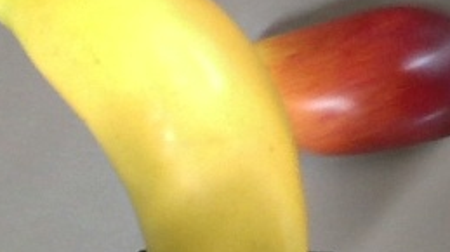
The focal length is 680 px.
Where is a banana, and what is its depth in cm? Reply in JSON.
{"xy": [172, 89], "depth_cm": 12.7}
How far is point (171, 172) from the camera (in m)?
0.13
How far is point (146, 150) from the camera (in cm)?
12.8
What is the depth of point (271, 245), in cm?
13.1
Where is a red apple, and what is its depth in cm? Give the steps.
Location: (384, 77)
Edges: (366, 11), (403, 145)
Span in pixels = √((403 - 366)² + (145 - 11)²) = 139 px
Physical span ≈ 6.1 cm
Depth = focal length × physical span / span in pixels = 680 × 6.1 / 139 = 29.8 cm
